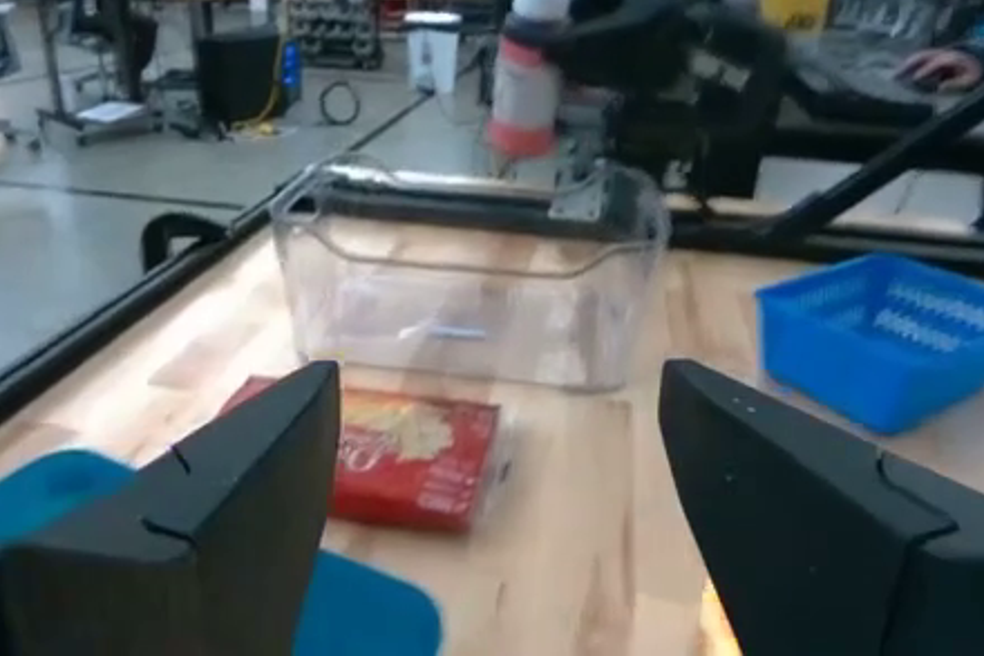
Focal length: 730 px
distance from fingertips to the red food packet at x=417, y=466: 269 millimetres
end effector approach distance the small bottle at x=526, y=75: 280 millimetres
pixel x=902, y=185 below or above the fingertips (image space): above
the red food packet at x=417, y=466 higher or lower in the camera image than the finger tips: lower
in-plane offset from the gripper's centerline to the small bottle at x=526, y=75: 32 millimetres to the right, then 18 millimetres up
